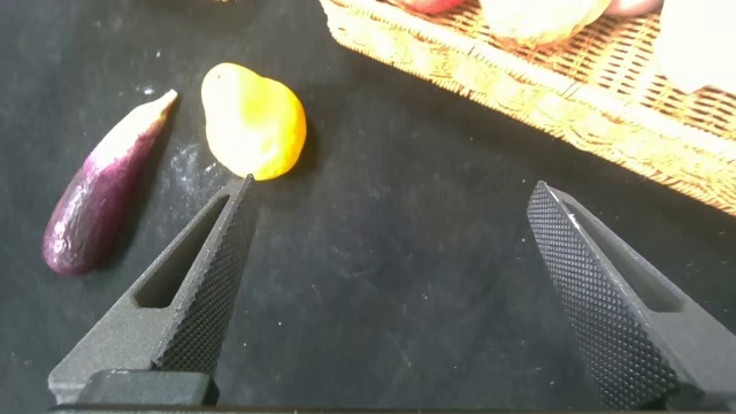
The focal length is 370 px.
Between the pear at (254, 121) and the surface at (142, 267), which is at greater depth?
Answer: The surface at (142, 267) is further away.
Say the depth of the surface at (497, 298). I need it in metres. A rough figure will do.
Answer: The camera is 0.25 m from the surface at (497, 298).
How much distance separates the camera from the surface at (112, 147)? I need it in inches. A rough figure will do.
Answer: Estimated at 12 in.
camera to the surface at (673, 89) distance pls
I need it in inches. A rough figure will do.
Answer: It's roughly 9 in from the lens.
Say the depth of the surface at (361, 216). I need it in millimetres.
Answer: Somewhere near 277 mm.
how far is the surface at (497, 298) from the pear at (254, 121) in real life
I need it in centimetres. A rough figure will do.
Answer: ~20 cm
